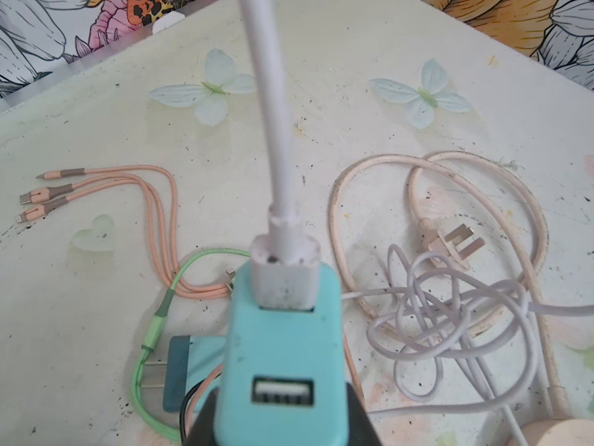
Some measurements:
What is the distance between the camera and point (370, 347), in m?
About 0.269 m.
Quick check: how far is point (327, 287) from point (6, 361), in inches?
About 10.3 in.
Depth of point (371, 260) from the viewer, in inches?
About 11.9 in.
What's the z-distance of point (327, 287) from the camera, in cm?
About 8.6 cm.
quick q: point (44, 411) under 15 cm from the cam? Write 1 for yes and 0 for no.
0
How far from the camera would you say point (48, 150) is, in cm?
About 31.5 cm.
